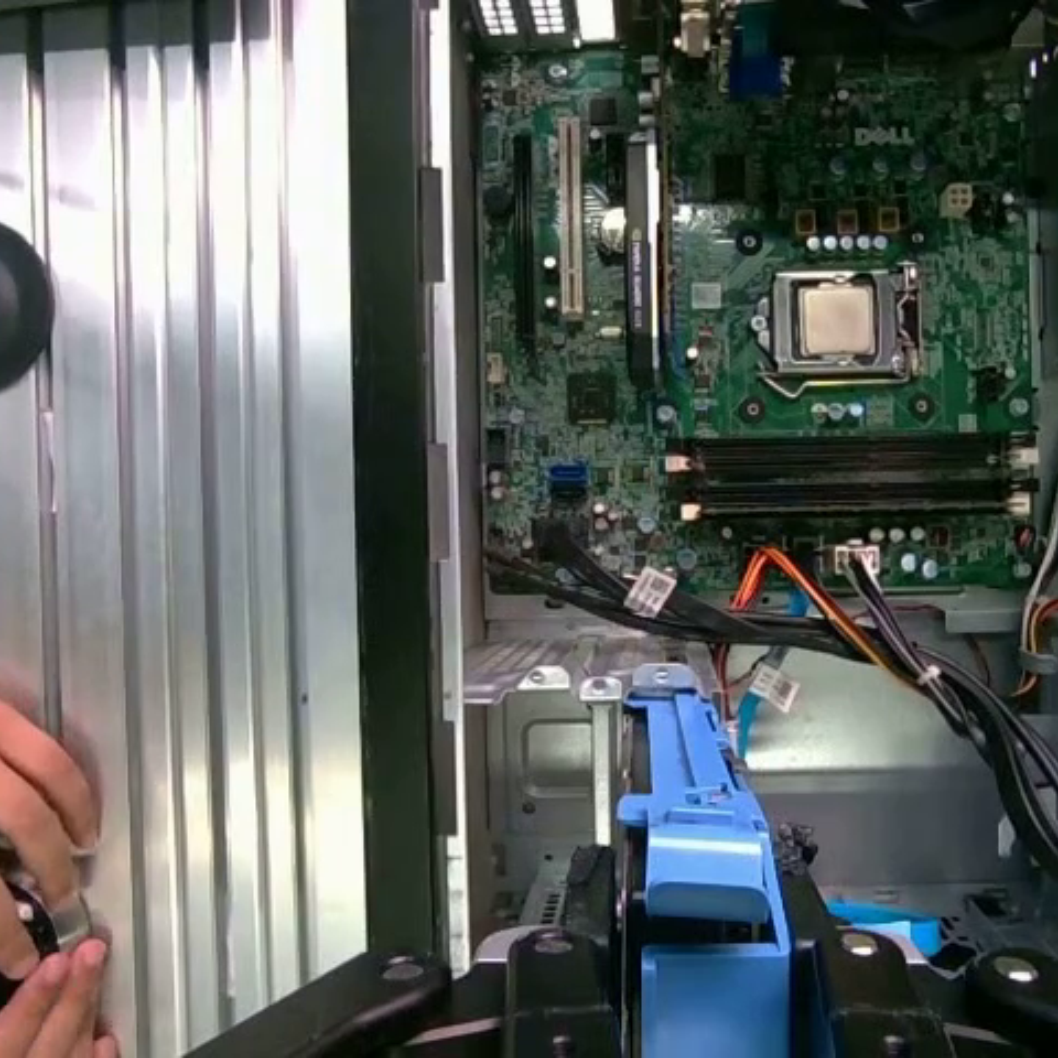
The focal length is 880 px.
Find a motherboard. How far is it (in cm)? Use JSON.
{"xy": [757, 292], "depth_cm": 38.7}
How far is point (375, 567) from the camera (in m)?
0.23
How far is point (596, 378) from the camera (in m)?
0.39
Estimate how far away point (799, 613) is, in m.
0.35
